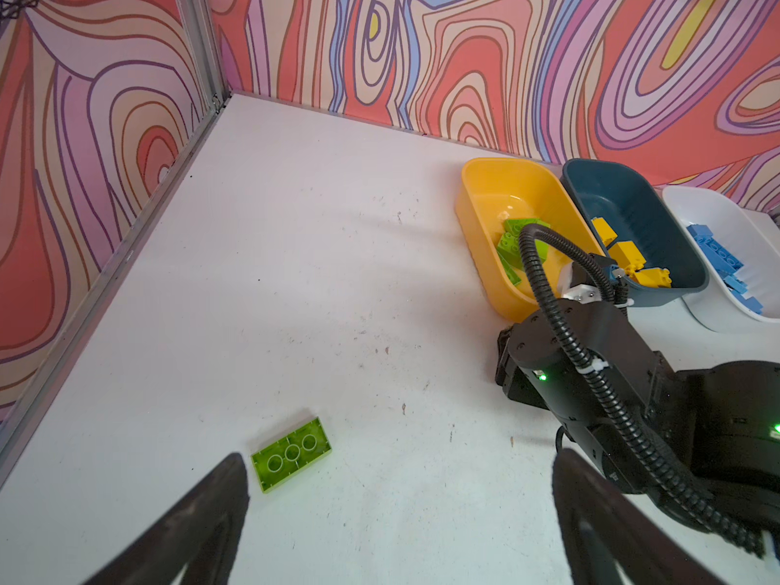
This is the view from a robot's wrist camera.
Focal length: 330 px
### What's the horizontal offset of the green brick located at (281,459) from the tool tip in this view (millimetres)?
100mm left.

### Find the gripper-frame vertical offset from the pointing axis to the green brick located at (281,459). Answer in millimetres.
170mm down.

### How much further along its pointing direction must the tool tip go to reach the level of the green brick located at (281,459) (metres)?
Roughly 0.135m.

